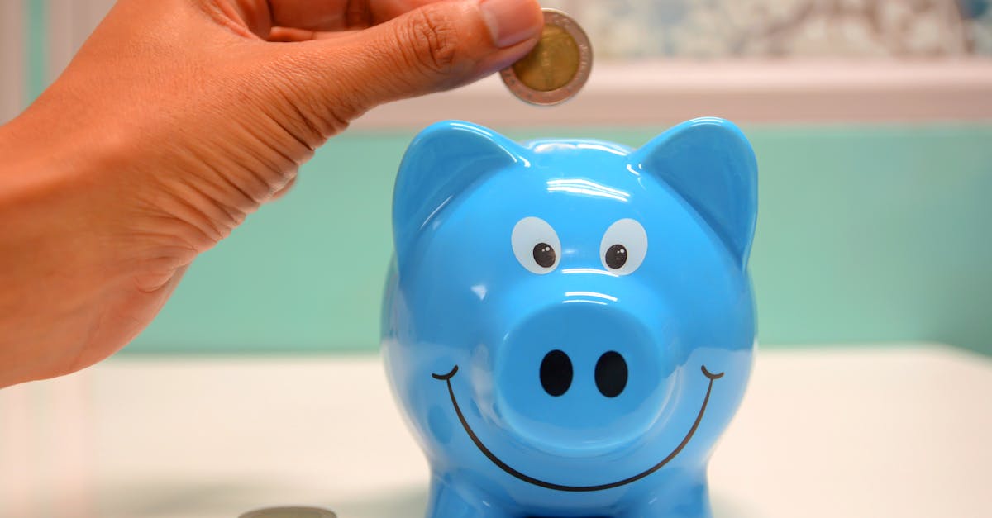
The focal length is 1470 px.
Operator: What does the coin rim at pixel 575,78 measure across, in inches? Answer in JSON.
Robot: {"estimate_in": 1.0}
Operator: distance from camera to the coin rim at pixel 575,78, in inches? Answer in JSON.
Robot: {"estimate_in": 15.9}
